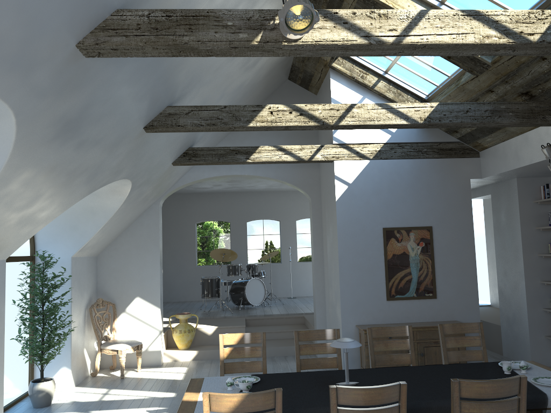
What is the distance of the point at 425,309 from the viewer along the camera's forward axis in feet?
22.5

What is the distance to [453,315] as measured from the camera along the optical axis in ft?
22.6

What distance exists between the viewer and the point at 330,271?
7495mm

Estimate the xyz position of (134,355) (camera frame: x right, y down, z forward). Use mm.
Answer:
(-2297, 2419, 7758)

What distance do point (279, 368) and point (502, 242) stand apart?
13.3 feet

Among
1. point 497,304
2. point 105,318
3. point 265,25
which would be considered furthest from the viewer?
point 497,304

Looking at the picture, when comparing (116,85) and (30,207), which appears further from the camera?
(30,207)

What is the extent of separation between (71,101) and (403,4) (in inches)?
139

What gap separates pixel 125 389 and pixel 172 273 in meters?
6.58

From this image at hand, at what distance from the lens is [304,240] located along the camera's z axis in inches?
528

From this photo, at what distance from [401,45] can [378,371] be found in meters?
2.67

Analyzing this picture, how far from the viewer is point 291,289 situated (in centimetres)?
1287

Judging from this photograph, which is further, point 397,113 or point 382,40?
point 397,113

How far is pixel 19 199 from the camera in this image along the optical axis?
3.97 m

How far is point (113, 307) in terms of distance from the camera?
7.73 meters

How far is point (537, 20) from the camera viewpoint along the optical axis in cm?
312

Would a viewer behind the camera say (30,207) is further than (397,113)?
No

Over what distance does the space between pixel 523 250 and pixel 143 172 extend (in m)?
5.54

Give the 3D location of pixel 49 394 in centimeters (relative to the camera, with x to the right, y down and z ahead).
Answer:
(-276, 229, 582)

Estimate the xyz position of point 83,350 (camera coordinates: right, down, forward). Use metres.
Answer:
(-2.84, 2.13, 7.05)

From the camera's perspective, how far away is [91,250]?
7.29 m

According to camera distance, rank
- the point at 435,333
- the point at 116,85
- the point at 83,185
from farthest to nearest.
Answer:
the point at 435,333 > the point at 83,185 > the point at 116,85

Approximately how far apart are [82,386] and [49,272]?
5.47 ft
